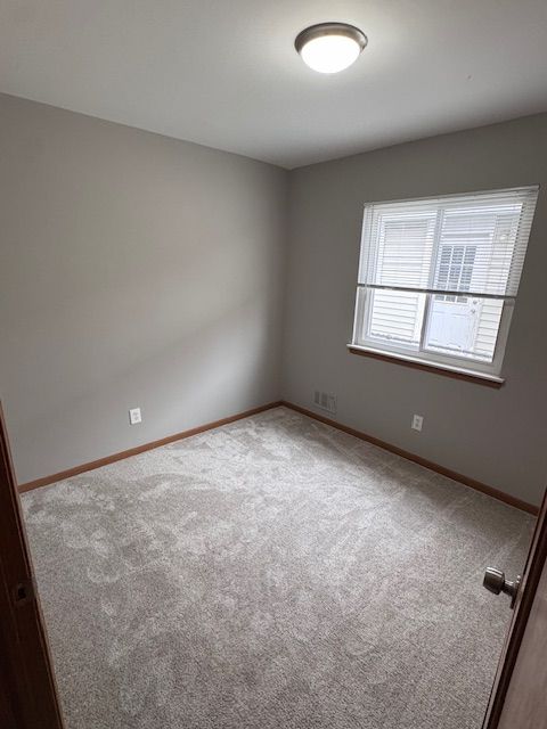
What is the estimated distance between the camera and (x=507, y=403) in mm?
2348

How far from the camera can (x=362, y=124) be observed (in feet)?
7.42

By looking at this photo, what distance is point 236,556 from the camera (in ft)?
6.21

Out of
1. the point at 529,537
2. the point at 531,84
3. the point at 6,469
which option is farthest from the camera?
the point at 529,537

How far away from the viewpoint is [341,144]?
2.64m

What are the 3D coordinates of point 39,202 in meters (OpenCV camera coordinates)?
(-1.36, -0.94, 2.13)

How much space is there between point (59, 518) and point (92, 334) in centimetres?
116

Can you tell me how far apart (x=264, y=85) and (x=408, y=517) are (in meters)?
2.50

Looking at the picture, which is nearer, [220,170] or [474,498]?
[474,498]

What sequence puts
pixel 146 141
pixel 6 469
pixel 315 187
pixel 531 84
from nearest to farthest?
pixel 6 469, pixel 531 84, pixel 146 141, pixel 315 187

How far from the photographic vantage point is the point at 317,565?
1.86 m

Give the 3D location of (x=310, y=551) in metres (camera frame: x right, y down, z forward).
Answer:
(0.20, 0.99, 1.95)

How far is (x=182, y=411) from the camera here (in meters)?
3.12

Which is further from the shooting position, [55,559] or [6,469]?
[55,559]

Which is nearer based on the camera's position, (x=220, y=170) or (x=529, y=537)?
(x=529, y=537)

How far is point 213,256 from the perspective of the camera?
3.01 meters

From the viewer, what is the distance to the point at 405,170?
2.61 metres

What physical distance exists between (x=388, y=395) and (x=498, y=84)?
6.58ft

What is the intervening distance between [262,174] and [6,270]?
6.94 feet

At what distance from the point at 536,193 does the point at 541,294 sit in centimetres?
58

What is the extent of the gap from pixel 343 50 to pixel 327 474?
238 centimetres

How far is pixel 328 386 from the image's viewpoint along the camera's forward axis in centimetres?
342

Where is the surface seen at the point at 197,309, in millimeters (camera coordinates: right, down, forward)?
(-621, -453, 3010)
